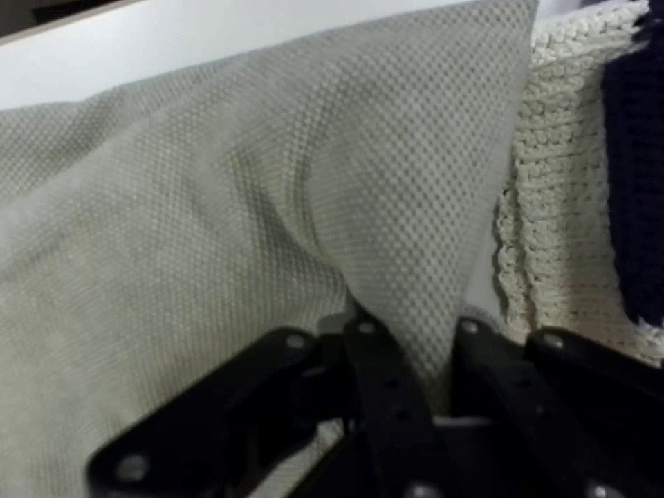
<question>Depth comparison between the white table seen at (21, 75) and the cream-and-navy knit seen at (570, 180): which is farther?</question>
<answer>The cream-and-navy knit</answer>
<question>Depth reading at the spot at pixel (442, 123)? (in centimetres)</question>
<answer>About 13.0 cm</answer>
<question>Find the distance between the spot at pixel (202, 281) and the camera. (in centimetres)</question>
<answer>About 18.1 cm</answer>
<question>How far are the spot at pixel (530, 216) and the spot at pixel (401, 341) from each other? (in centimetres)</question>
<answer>About 16.6 cm</answer>
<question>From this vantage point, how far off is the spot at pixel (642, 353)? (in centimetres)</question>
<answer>About 25.7 cm</answer>
